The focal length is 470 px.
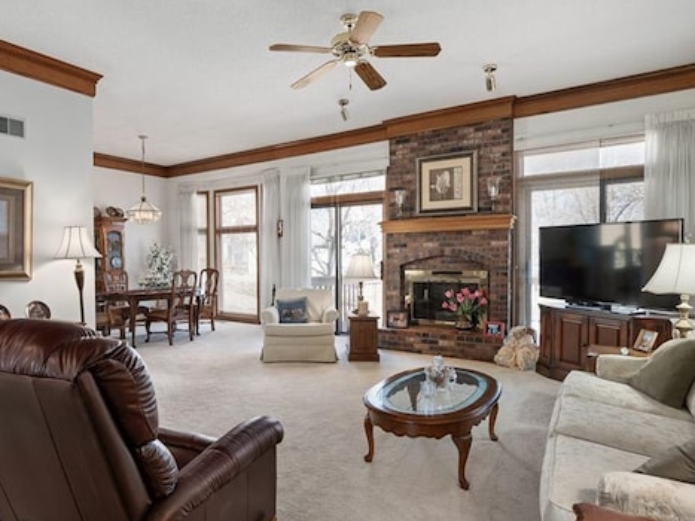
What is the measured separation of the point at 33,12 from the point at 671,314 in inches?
220

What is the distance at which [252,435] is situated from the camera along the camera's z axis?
1.72m

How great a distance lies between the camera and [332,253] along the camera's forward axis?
23.3ft

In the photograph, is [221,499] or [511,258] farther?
[511,258]

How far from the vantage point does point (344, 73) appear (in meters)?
4.35

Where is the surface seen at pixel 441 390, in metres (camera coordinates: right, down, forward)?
(0.59, 0.83, 3.12)

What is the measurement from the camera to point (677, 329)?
3407 millimetres

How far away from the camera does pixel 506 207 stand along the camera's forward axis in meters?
5.51

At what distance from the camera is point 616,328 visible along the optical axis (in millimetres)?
4295

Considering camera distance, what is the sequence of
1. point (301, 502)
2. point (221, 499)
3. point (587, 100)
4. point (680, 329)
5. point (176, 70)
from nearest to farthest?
point (221, 499) < point (301, 502) < point (680, 329) < point (176, 70) < point (587, 100)

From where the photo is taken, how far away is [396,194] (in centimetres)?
621

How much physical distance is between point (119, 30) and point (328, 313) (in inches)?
139

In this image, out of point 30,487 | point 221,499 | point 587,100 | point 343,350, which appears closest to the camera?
point 30,487

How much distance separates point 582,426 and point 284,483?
1527 millimetres

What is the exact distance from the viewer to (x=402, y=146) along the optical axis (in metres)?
6.16

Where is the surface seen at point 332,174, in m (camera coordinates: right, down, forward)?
(-0.24, -1.26, 6.88)

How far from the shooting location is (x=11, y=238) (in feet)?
11.8

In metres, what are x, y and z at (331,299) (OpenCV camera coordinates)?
(-0.22, 0.48, 5.81)

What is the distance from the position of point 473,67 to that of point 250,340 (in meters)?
4.39

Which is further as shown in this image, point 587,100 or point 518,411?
point 587,100

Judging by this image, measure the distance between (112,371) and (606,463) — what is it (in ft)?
6.12

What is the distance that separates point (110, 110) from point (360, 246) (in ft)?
12.2

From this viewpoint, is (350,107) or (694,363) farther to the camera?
(350,107)
